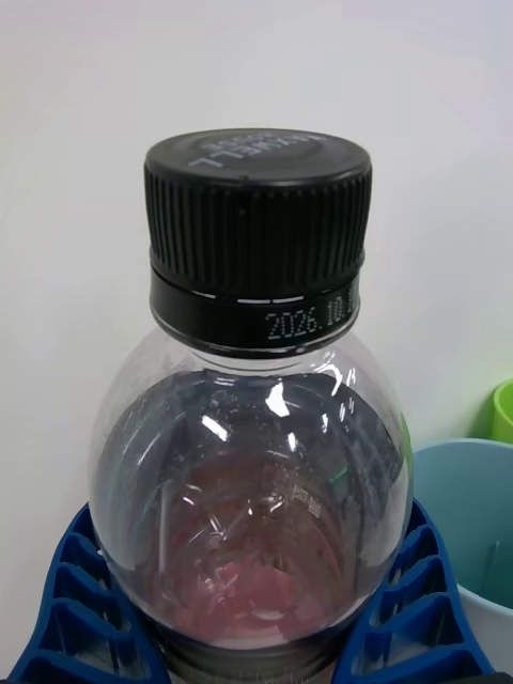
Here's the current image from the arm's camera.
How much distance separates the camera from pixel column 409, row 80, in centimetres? Depth: 26.2 centimetres.
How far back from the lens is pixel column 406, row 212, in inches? Depth: 11.4 inches.
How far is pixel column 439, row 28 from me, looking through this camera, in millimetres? Approximately 262 millimetres.
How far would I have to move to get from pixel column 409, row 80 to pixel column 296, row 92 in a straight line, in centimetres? I'd say 8.6 centimetres.
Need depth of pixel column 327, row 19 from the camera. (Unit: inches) Close to 9.0 inches.
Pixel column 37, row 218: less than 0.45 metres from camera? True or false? True
